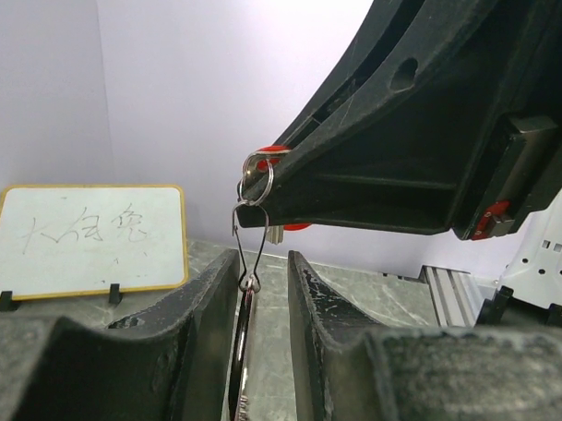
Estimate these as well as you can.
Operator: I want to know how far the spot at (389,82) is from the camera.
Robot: 99 mm
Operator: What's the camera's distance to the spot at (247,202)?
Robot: 134 mm
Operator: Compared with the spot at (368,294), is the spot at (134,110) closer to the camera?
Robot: No
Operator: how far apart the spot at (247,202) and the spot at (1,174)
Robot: 644 mm
